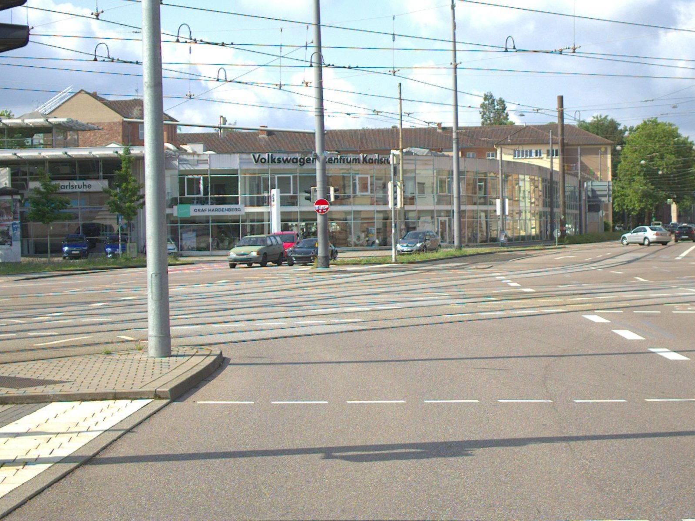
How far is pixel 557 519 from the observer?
810 cm

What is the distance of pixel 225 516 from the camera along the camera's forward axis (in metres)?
8.19

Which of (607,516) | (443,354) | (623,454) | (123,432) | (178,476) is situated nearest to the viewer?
(607,516)

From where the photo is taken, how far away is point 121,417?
12363 millimetres

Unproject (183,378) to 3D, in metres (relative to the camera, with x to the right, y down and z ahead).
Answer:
(-1.62, 1.16, 14.71)

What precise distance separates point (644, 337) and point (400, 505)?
13517mm

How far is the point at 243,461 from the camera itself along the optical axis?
1008 cm

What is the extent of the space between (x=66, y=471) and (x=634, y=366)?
9.64m

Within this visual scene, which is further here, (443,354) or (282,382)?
(443,354)

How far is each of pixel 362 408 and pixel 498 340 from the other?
310 inches

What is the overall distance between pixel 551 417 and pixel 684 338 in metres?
9.14

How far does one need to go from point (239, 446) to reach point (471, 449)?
1.68 metres

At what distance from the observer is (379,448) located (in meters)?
10.9

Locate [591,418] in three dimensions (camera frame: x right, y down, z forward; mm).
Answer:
(2088, 1341, 12711)

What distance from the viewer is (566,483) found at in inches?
363

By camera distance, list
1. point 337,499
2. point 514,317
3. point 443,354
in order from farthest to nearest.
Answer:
point 514,317, point 443,354, point 337,499

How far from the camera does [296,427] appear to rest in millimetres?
11948

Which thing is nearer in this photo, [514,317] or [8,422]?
[8,422]

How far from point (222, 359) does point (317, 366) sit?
1247 mm

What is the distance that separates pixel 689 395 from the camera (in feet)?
48.0

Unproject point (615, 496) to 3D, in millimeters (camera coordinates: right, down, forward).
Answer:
(1602, 1400, 8901)

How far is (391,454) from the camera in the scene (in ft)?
34.4

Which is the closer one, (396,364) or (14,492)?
(14,492)
